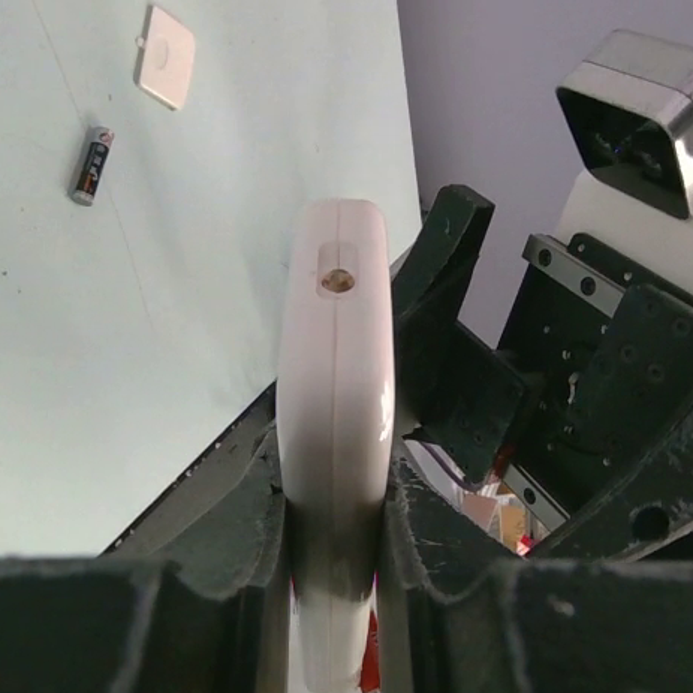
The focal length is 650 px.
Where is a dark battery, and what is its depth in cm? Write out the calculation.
Position in the image: (102, 135)
Edges: (81, 204), (103, 128)
Apparent span = sqrt((103 - 81)**2 + (204 - 128)**2) = 79 px
True span ~ 4.3 cm
Distance = focal length * true span / apparent span = 650 * 4.3 / 79 = 35.4 cm
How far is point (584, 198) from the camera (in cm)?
20.5
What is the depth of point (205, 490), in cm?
45.0
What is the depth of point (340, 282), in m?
0.105
